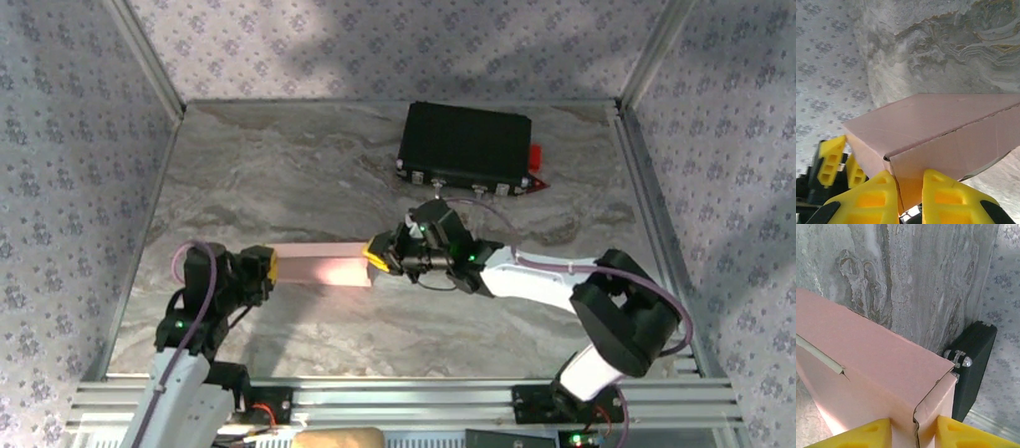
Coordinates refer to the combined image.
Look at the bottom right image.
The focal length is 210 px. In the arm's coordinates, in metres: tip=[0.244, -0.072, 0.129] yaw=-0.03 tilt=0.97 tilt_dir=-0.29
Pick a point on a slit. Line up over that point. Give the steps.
Slit: at (815, 351)
Where the gripper would land: (867, 402)
Gap right in the picture: about -0.003 m
Gap up in the picture: about 0.020 m
Picture right, in the arm's axes = (cos(yaw), sin(yaw)) = (cos(-0.03), sin(-0.03)) = (1.000, -0.030)
Picture up, in the arm's axes = (-sin(yaw), cos(yaw)) = (0.030, 1.000)
Move = gap right * picture right + gap up * picture up = -0.003 * (1.000, -0.030) + 0.020 * (0.030, 1.000) = (-0.002, 0.020) m
New position = tip + move = (0.244, -0.072) + (-0.002, 0.020) = (0.242, -0.052) m
Distance to move = sqrt((-0.002)^2 + 0.020^2) = 0.02010 m
Lined up before moving (within 0.02 m)? 0.02010 >= 0.02, so no
